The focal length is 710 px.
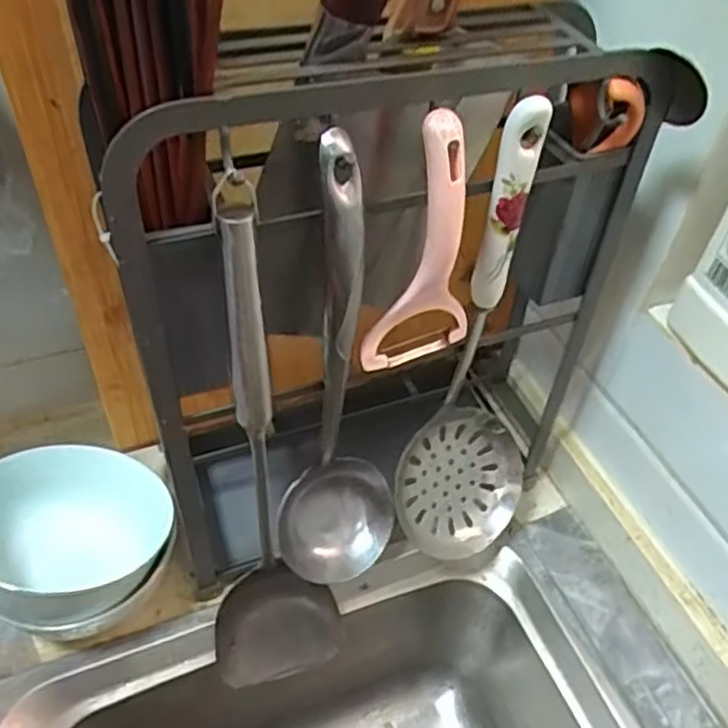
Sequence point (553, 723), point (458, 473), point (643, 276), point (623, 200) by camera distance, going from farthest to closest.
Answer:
point (553, 723) > point (458, 473) > point (643, 276) > point (623, 200)

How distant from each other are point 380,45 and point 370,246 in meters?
0.121

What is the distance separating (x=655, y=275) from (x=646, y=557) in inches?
8.53

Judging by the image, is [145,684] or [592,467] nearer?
[145,684]

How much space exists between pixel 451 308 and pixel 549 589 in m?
0.272

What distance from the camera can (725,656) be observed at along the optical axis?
487 mm

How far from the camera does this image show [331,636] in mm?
526

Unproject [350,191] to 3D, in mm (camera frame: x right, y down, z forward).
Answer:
(-6, -81, 329)

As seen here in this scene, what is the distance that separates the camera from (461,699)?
0.677m

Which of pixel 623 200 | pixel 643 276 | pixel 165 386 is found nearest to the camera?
pixel 165 386

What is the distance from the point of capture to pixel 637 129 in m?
0.394

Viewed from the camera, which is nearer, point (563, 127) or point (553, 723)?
point (563, 127)

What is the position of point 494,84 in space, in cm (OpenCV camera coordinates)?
(6.6, -14.1, 35.2)

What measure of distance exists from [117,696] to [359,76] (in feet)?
1.450

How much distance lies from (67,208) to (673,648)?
1.698 feet

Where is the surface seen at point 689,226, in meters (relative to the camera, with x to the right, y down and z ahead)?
(0.213, -0.090, 0.456)

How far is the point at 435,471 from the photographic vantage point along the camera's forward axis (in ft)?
1.782

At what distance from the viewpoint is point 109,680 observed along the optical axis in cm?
50.3

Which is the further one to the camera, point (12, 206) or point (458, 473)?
point (458, 473)

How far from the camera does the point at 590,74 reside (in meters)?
0.362

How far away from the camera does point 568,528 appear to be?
609 millimetres

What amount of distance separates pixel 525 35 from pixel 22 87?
0.264 m

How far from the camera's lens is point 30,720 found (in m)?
0.482
